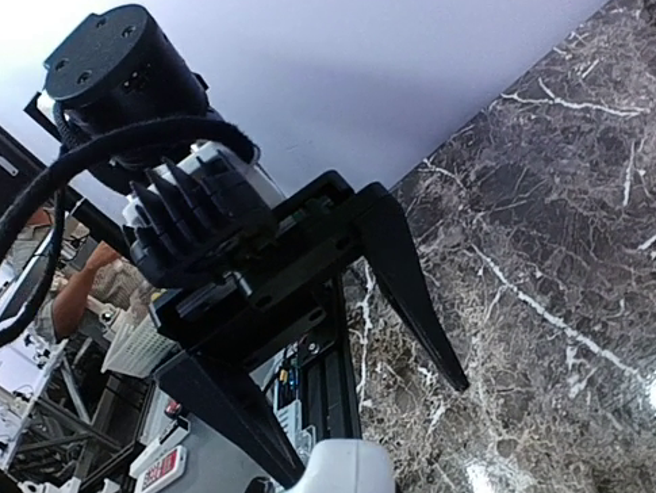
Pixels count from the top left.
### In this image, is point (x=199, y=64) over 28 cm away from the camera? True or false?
true

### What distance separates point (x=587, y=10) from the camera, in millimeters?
The depth of point (x=587, y=10) is 629 mm.

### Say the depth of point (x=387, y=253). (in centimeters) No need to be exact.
The z-distance from the camera to point (x=387, y=253) is 17 cm.

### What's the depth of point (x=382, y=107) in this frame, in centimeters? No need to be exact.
The camera is separated from point (x=382, y=107) by 70 cm.

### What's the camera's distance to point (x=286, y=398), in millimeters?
The distance between the lens and point (x=286, y=398) is 551 mm.

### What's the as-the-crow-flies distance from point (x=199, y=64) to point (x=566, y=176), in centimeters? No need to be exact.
The real-world distance between point (x=199, y=64) and point (x=566, y=176) is approximately 53 cm.

